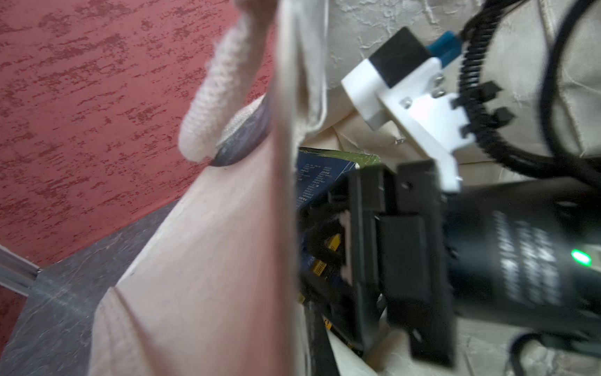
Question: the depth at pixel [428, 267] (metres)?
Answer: 0.079

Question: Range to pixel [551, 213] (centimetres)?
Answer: 8.3

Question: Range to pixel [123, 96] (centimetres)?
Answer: 41.6

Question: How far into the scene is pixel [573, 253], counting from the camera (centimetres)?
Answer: 7.6

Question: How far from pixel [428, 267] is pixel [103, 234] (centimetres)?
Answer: 65.8

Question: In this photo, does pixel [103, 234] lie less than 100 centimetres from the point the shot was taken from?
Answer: yes

